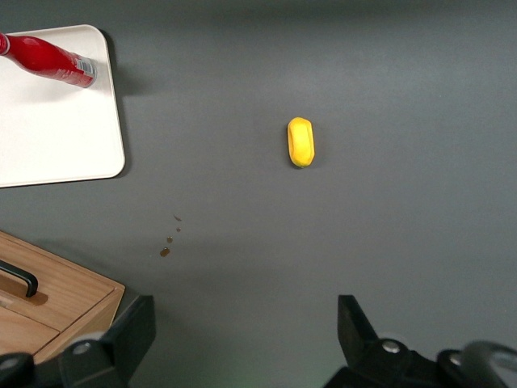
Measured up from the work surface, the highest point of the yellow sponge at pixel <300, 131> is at 4.5 centimetres.
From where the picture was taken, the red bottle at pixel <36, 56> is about 42.9 centimetres away.
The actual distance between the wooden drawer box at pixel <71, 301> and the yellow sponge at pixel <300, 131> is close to 47.3 centimetres.
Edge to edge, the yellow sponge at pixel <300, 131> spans 4.1 centimetres.
